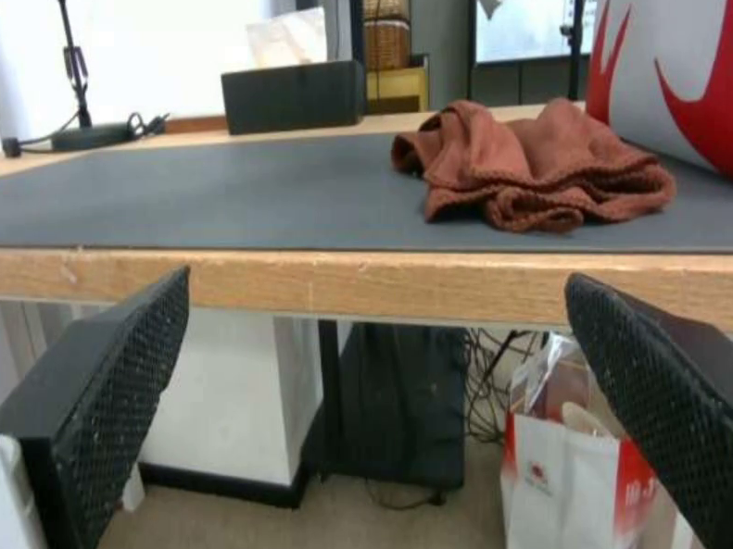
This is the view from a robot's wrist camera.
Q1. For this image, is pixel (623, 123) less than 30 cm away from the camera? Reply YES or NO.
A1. NO

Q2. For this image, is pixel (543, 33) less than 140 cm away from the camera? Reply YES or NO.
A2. NO

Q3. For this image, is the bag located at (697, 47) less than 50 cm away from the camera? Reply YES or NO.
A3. YES

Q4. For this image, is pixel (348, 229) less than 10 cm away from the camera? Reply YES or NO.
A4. NO

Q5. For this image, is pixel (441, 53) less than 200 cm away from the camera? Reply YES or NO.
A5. NO

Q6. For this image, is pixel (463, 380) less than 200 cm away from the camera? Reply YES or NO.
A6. YES

